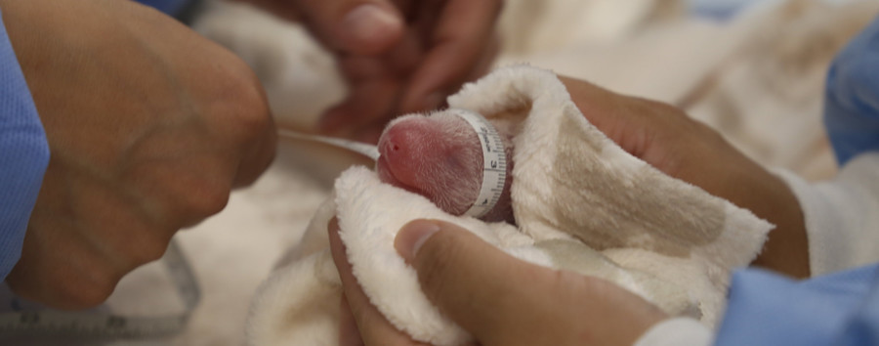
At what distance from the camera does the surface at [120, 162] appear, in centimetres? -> Roughly 24.1 centimetres.
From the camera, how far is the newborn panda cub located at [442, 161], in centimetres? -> The camera is 21.5 centimetres from the newborn panda cub located at [442, 161].
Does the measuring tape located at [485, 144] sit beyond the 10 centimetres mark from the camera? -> yes
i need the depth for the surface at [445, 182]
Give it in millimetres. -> It's 216 millimetres away.
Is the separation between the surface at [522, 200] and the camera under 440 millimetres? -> yes
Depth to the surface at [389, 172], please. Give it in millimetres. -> Approximately 219 millimetres.
